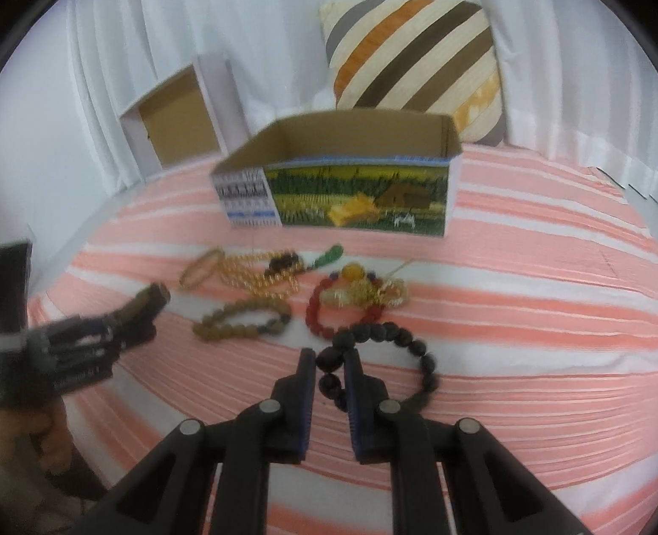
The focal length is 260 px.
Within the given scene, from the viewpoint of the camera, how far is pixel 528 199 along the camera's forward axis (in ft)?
0.932

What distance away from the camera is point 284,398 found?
77 mm

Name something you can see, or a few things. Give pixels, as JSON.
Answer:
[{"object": "black bead bracelet", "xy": [388, 354]}]

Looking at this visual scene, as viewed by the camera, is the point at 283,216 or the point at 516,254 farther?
the point at 283,216

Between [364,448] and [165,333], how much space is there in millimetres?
233

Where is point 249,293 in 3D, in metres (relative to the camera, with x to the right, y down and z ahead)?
(-0.074, 0.023, 0.236)

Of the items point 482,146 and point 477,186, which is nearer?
point 477,186

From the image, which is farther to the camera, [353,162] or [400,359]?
[353,162]

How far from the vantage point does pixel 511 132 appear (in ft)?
1.365

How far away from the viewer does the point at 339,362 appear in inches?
4.54

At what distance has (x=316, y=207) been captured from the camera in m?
0.272

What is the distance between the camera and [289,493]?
0.351 ft

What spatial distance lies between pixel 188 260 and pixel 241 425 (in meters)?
0.290

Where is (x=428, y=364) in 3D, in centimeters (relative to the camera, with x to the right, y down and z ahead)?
(6.6, 6.3, 15.3)

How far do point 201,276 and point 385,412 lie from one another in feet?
0.856

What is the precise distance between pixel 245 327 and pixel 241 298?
42mm

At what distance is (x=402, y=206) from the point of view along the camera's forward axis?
0.780ft

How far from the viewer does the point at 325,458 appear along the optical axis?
12.3 centimetres
